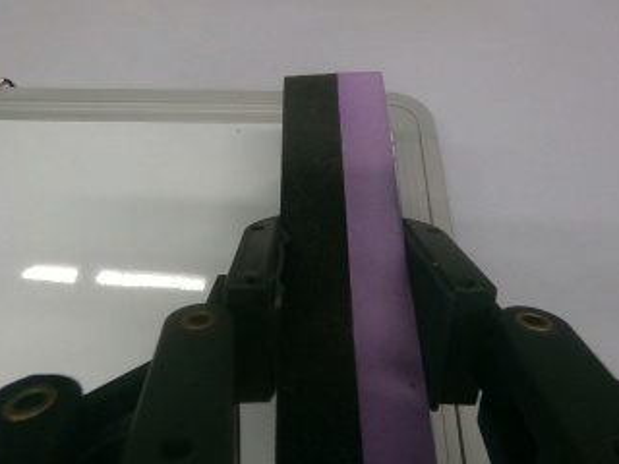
does the eraser seen at (364, 145) sit closer to the lens than the spot at pixel (527, 147) does
Answer:
yes
does the spot at pixel (144, 24) sit closer to the lens than the spot at pixel (146, 298) does
Answer:
no
does the spot at pixel (449, 381) sit closer to the lens than the spot at pixel (420, 68) does
Answer:
yes
does the spot at pixel (157, 238) sit closer to the lens than the spot at pixel (507, 321) does
Answer:
no
What's the length of the vector from the spot at pixel (449, 381) to the spot at pixel (527, 147) (millimetres)? No need to be exact.
Answer:
143 millimeters
Compute the norm of the vector from the eraser seen at (364, 145) to the spot at pixel (420, 68). Give it in millimetres. No need to be exact.
Answer:
130 millimeters
